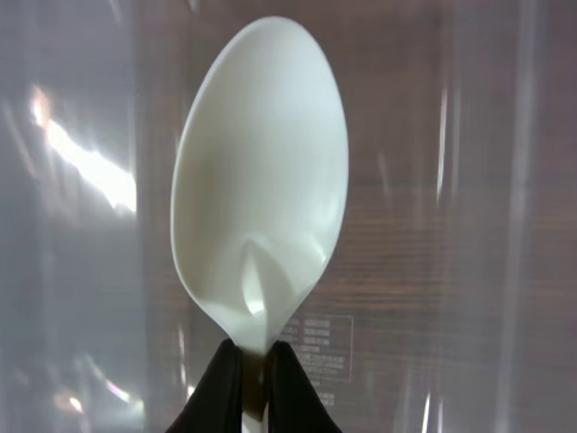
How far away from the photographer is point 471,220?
0.526 feet

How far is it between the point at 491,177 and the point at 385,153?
4.1 centimetres

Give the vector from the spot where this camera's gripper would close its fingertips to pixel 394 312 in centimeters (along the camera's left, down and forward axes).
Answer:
(-5.3, 0.6, 7.5)

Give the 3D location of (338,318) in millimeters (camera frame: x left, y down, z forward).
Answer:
(-21, 45, 174)

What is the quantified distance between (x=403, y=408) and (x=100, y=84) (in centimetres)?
20.5

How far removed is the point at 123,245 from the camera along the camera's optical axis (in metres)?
0.190

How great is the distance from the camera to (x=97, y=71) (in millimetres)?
184

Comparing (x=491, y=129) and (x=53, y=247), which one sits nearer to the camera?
(x=491, y=129)

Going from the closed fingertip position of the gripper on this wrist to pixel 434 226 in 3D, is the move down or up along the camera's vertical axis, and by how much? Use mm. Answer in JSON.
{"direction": "up", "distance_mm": 30}

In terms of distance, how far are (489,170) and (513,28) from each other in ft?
0.173

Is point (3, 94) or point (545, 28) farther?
point (3, 94)

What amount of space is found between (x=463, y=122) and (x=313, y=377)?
0.125 m

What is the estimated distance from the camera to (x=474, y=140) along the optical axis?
0.517ft

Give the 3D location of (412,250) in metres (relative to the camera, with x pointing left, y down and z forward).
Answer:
(-0.051, 0.014, 0.165)

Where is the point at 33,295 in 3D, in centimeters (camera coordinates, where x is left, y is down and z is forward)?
(14.2, 4.4, 20.4)

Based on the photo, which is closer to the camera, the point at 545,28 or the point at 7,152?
the point at 545,28

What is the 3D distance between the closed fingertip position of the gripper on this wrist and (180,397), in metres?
0.122

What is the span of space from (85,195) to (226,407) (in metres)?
0.164

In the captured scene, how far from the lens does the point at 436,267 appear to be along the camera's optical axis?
16.4 cm

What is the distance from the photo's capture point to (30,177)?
0.197m

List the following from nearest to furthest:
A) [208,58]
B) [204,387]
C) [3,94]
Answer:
[204,387] → [208,58] → [3,94]

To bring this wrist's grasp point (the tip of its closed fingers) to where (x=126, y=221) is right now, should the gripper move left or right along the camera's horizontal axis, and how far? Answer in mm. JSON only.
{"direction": "left", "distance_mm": 72}

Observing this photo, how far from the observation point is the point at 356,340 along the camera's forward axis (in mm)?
173

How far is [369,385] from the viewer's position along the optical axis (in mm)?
174

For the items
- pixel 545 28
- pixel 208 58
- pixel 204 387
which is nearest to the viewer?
pixel 204 387

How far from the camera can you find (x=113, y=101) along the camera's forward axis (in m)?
0.183

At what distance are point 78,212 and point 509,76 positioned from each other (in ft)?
0.663
